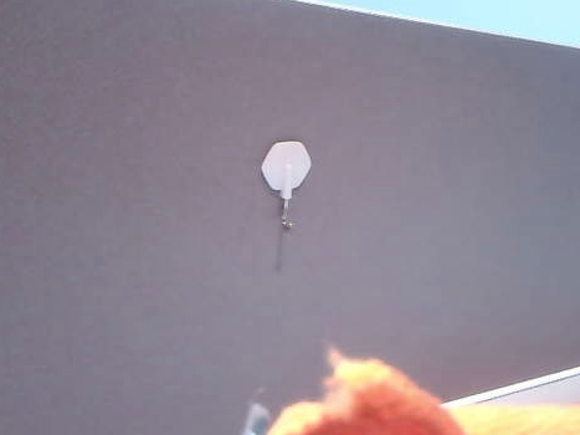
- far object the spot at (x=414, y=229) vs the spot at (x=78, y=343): The spot at (x=414, y=229)
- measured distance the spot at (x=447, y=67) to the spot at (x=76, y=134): 223 mm
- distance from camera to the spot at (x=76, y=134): 279 mm
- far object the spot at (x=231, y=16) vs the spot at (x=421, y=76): The spot at (x=421, y=76)
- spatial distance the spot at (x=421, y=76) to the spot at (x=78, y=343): 256 mm
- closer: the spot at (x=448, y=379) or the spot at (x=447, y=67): The spot at (x=447, y=67)
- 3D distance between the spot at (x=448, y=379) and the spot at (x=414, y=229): 176 mm
